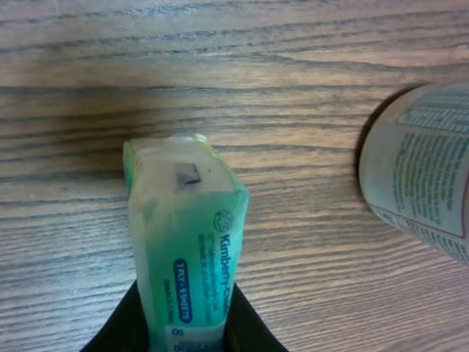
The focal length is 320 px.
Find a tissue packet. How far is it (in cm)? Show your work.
Location: (183, 220)
Opposite edges: (133, 249), (243, 240)
Apparent size = sqrt((243 - 133)^2 + (249 - 240)^2) = 110 px
Real size: about 2.0 cm
Depth = focal length * real size / apparent size = 320 * 2.0 / 110 = 5.8 cm
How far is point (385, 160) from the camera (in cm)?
12.6
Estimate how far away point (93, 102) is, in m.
0.112
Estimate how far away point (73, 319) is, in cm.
13.3
